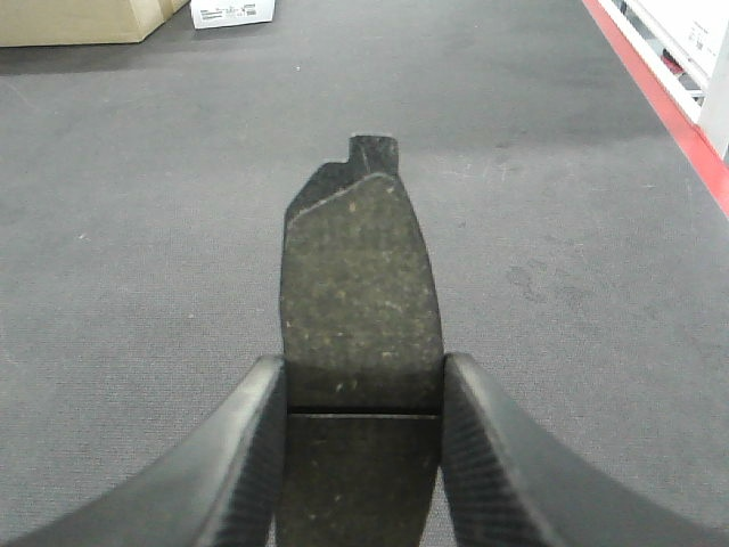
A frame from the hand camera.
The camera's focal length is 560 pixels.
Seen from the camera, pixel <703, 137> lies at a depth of 61cm.
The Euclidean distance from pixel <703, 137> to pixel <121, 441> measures 62cm.
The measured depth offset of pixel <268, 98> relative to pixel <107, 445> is 38cm.
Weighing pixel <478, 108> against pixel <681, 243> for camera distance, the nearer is pixel <681, 243>.
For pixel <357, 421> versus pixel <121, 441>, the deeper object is pixel <121, 441>.
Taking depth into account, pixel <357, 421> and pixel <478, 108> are 62cm apart.
